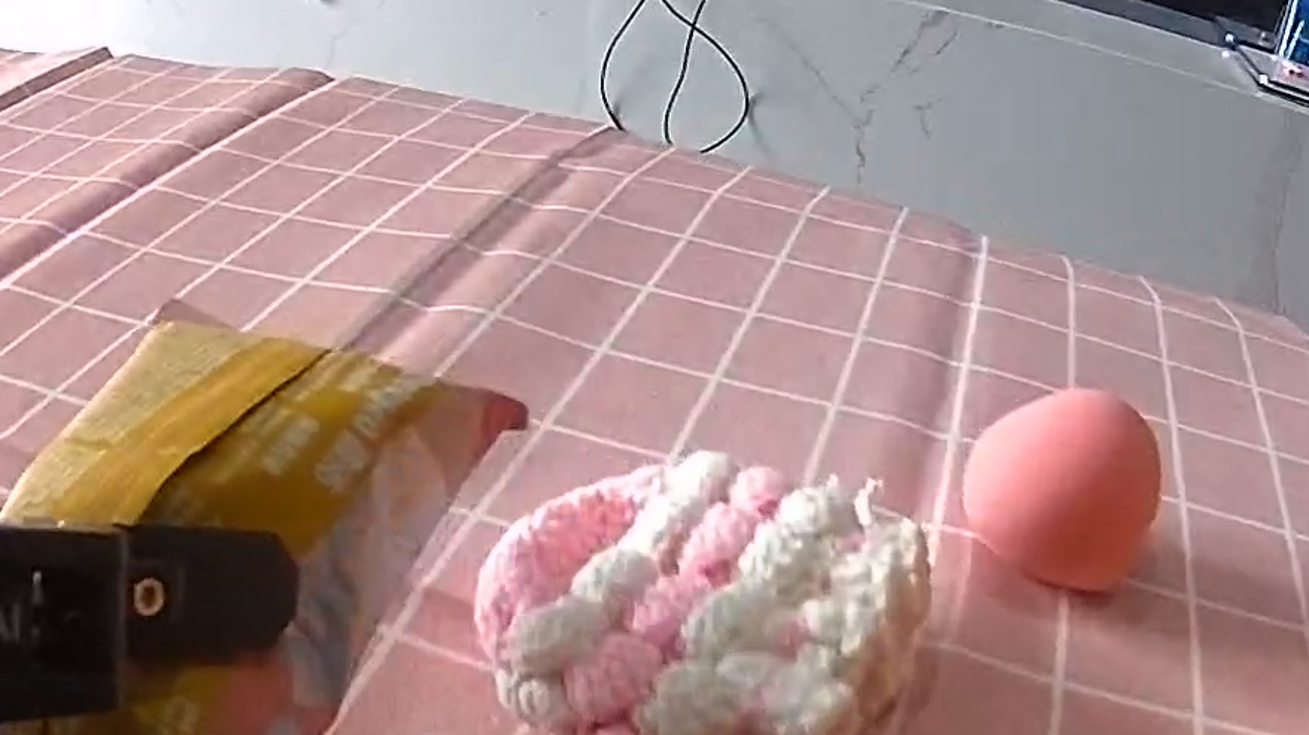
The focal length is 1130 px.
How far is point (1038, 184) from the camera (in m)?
1.36
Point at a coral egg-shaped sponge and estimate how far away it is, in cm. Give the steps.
Position in the image: (1069, 473)
Opposite edges: (1028, 575), (1100, 390)
Apparent span = √((1100 − 1028)² + (575 − 390)²) = 199 px
Real span ≈ 5.0 cm
Depth = focal length × real span ÷ apparent span = 1130 × 5.0 ÷ 199 = 28.4 cm
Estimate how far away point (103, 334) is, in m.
0.35
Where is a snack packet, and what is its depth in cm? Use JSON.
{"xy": [340, 453], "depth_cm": 18.9}
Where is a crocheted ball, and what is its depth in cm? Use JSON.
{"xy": [704, 628], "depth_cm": 21.8}
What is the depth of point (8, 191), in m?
0.44
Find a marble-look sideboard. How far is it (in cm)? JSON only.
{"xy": [1044, 124], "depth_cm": 131.4}
